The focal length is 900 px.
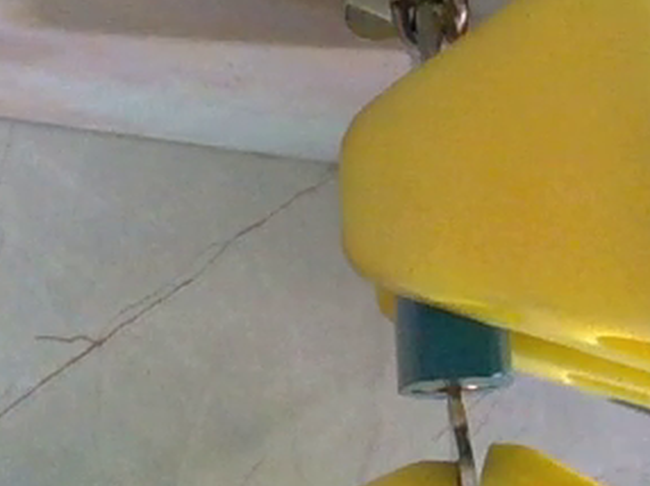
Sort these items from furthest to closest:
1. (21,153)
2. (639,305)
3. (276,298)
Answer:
(276,298) > (21,153) > (639,305)

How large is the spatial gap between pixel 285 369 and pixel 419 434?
0.098ft

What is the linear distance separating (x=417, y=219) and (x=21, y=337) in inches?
2.38

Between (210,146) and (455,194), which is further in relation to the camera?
(210,146)

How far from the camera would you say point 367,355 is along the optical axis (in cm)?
15.2

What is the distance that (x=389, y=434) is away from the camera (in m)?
0.150

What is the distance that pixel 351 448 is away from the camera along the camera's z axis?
5.65 inches

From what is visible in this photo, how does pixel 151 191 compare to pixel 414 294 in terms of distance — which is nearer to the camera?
pixel 414 294

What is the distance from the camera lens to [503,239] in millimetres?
68

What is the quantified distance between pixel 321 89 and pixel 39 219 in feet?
0.133

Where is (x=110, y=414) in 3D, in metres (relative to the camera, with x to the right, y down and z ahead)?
(-0.026, 0.021, 0.119)

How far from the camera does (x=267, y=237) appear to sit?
146mm

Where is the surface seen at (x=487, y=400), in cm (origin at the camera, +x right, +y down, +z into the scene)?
(3.1, 3.0, 16.9)

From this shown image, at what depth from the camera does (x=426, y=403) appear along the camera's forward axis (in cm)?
15.8

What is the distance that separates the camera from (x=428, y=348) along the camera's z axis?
8.0 cm

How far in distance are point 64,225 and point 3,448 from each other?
0.029 m

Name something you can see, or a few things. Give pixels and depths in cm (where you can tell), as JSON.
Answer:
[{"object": "thin dark key", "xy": [462, 434]}, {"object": "padlock", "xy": [439, 348], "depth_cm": 7.9}]

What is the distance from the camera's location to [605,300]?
0.061m
